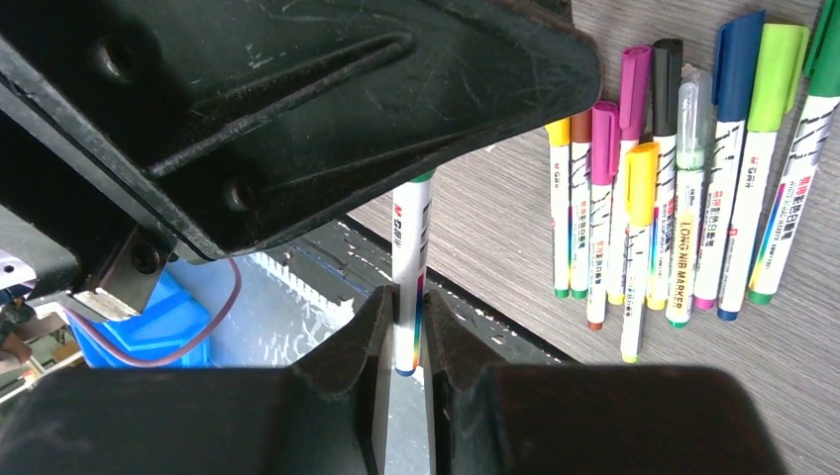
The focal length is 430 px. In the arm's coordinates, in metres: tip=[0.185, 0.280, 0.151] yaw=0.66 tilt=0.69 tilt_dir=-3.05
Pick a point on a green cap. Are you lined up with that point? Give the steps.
Green cap: at (774, 86)
Spot straight below the gripper: (546, 174)
Gap right in the picture ≈ 0.088 m
Gap up in the picture ≈ 0.061 m
Picture right, in the arm's axes = (cos(yaw), sin(yaw)) = (cos(0.66), sin(0.66)) = (0.790, 0.613)
Picture up, in the arm's axes = (-sin(yaw), cos(yaw)) = (-0.613, 0.790)
Move = gap right × picture right + gap up × picture up = 0.088 × (0.790, 0.613) + 0.061 × (-0.613, 0.790) = (0.032, 0.102) m
New position = tip + move = (0.185, 0.280) + (0.032, 0.102) = (0.217, 0.382) m
Distance to move = √(0.032² + 0.102²) = 0.107 m
Lined up (within 0.02 m)? 0.107 ≥ 0.02, so no
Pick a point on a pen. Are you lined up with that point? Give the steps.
Pen: at (783, 37)
Spot straight below the gripper: (546, 174)
Gap right in the picture ≈ 0.085 m
Gap up in the picture ≈ 0.078 m
Picture right, in the arm's axes = (cos(yaw), sin(yaw)) = (cos(0.66), sin(0.66)) = (0.790, 0.613)
Picture up, in the arm's axes = (-sin(yaw), cos(yaw)) = (-0.613, 0.790)
Move = gap right × picture right + gap up × picture up = 0.085 × (0.790, 0.613) + 0.078 × (-0.613, 0.790) = (0.019, 0.114) m
New position = tip + move = (0.185, 0.280) + (0.019, 0.114) = (0.204, 0.394) m
Distance to move = √(0.019² + 0.114²) = 0.116 m
Lined up (within 0.02 m)? 0.116 ≥ 0.02, so no
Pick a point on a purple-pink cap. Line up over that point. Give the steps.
Purple-pink cap: at (637, 53)
Spot straight below the gripper: (546, 174)
Gap right in the picture ≈ 0.036 m
Gap up in the picture ≈ 0.069 m
Picture right, in the arm's axes = (cos(yaw), sin(yaw)) = (cos(0.66), sin(0.66)) = (0.790, 0.613)
Picture up, in the arm's axes = (-sin(yaw), cos(yaw)) = (-0.613, 0.790)
Move = gap right × picture right + gap up × picture up = 0.036 × (0.790, 0.613) + 0.069 × (-0.613, 0.790) = (-0.014, 0.077) m
New position = tip + move = (0.185, 0.280) + (-0.014, 0.077) = (0.171, 0.357) m
Distance to move = √((-0.014)² + 0.077²) = 0.078 m
Lined up before the move (within 0.02 m)? 0.078 ≥ 0.02, so no
